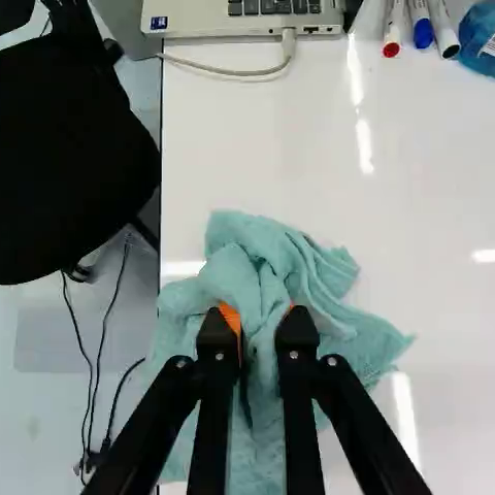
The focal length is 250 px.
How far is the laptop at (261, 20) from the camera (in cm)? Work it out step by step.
Actual span ≈ 21.9 cm
Opposite edges: (140, 20), (343, 20)
Apparent span = 343 − 140 = 203 px
Distance = focal length × actual span / apparent span = 250 × 21.9 / 203 = 27.0 cm
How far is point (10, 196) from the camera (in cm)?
46.5
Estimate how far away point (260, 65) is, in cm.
25.9
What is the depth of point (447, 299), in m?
0.210
